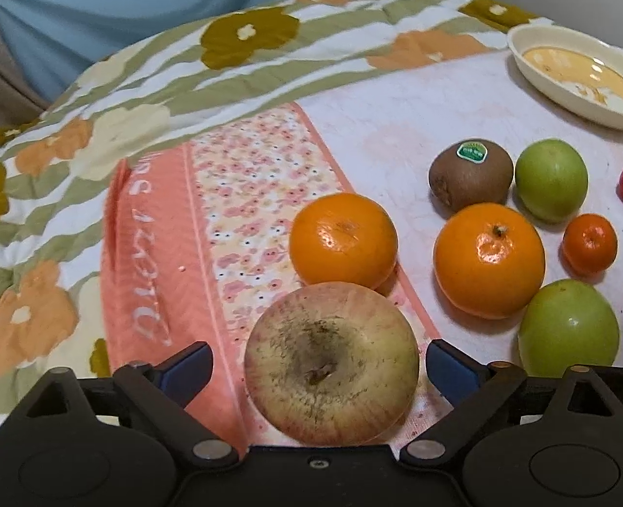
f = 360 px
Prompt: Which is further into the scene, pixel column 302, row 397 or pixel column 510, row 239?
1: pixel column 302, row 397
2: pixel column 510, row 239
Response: 2

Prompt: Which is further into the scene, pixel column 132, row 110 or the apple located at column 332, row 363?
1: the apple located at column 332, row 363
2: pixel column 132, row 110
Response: 2

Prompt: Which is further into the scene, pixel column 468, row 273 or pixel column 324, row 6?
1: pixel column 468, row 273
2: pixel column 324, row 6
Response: 2

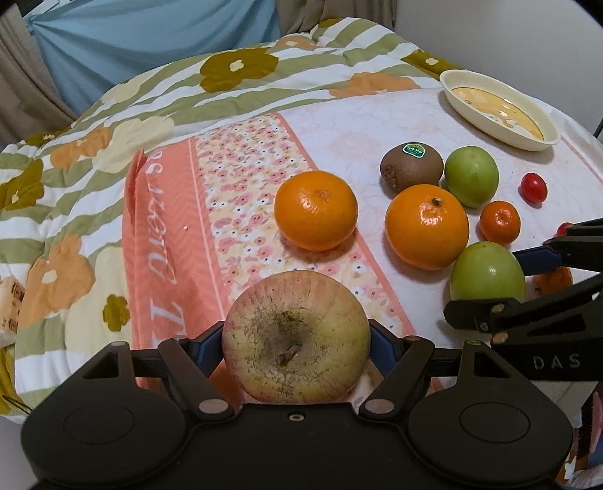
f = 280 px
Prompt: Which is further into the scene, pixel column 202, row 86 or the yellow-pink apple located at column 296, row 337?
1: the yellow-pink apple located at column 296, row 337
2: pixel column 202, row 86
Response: 2

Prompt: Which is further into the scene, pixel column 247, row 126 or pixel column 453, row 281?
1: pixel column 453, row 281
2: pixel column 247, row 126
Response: 2

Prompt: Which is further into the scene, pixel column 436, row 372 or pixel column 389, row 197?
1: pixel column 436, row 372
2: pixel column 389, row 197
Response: 2

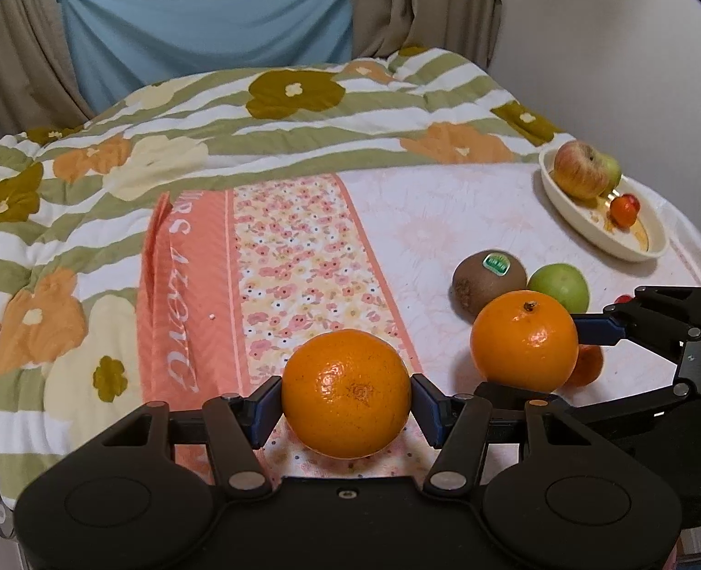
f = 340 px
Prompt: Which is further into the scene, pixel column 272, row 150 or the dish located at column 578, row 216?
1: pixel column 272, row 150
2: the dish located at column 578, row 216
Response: 1

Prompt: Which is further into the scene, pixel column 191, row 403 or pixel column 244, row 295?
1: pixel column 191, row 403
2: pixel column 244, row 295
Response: 2

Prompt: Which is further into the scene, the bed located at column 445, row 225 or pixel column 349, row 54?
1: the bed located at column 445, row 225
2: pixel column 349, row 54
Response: 2

